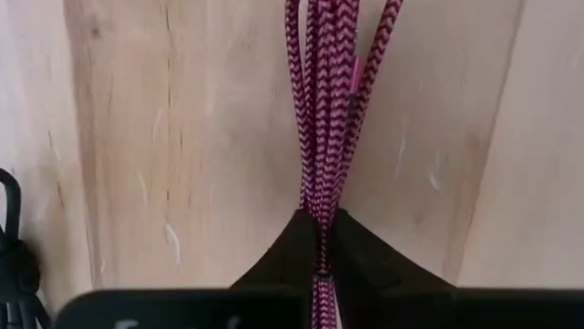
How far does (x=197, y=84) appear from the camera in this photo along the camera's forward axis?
96mm

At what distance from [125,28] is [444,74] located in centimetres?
9.2

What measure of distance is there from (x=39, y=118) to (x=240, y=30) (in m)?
0.070

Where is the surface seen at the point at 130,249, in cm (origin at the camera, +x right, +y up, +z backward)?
(-5.6, -3.0, -11.2)

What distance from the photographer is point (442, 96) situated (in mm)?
93

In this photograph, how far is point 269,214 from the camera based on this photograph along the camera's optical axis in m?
0.105

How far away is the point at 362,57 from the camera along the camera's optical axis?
0.092 meters

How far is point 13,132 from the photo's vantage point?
0.338ft

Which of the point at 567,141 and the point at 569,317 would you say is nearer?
the point at 569,317

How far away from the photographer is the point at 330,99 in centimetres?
9.0

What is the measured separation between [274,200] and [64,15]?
0.268ft

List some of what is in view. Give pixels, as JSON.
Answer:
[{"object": "bundled pink braided cable", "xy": [323, 108]}]

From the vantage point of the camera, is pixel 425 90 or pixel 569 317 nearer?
pixel 569 317

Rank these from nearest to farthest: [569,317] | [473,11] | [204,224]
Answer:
[569,317], [473,11], [204,224]

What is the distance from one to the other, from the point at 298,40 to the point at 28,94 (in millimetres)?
85

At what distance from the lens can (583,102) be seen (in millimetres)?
91

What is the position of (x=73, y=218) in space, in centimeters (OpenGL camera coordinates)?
(-7.5, -1.9, -11.0)

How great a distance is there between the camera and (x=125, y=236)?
4.34 inches
